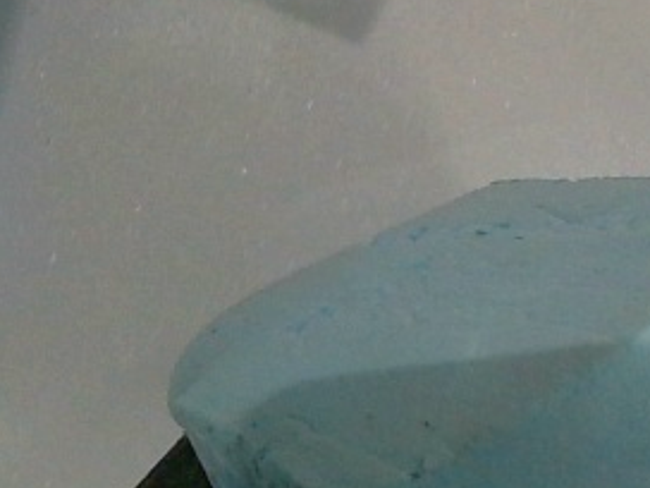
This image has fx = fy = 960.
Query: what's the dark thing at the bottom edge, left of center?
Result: I can't tell what it is, just a small dark angular shape partly out of frame.
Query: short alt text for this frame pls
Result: Pale blue object against a grey surface
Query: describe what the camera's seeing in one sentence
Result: A close-up of a large pale blue object with rounded edges and small dark marks, against a plain greyish surface with faint shadows.
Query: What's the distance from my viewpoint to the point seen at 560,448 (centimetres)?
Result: roughly 7.1 cm
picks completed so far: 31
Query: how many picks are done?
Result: 31 picks are done.
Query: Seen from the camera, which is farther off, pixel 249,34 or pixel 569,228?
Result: pixel 249,34
